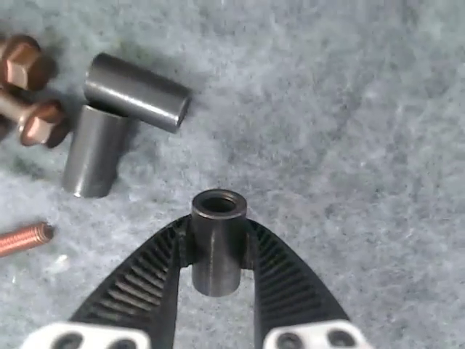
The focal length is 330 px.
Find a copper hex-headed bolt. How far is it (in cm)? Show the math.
Pixel: (26, 68)
Edge pixels: (27, 36), (27, 89)
Size in the image = 89 - 36 = 53 px
True size ≈ 1.9 cm
Distance from the camera = focal length * true size / size in the image = 330 * 1.9 / 53 = 11.8 cm
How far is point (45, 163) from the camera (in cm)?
14.0
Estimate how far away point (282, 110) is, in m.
0.13
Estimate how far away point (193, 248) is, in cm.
11.8
